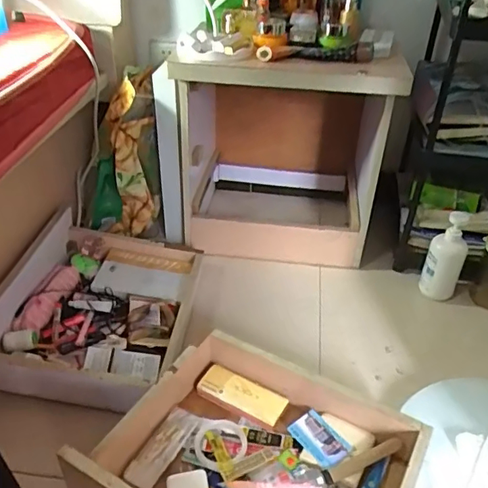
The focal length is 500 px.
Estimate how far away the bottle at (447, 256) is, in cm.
104.6
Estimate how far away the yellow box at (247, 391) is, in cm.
79.9
